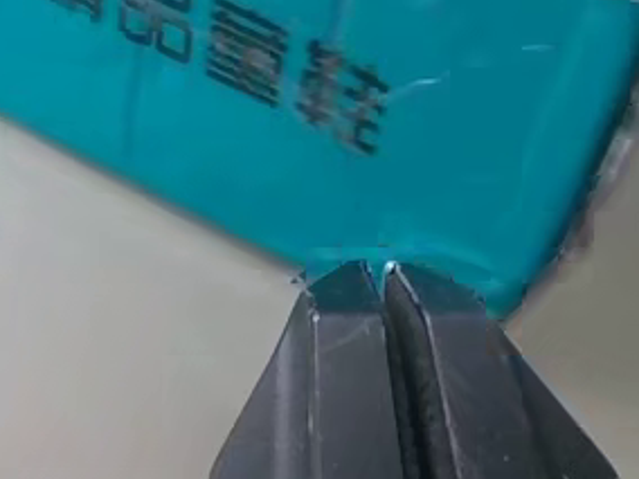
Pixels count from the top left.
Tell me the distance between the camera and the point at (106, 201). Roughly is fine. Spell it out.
one hundred eighty-six millimetres
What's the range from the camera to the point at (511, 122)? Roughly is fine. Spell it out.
one hundred thirty-eight millimetres
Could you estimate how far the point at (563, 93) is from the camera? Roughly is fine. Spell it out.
one hundred thirty-one millimetres
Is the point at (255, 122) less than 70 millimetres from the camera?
no
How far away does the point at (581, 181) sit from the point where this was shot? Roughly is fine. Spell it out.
one hundred forty-one millimetres
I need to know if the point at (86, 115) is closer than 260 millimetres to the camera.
yes
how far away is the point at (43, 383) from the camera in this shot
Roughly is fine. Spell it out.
one hundred fifty-six millimetres
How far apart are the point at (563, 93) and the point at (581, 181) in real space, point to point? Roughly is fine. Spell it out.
seventeen millimetres
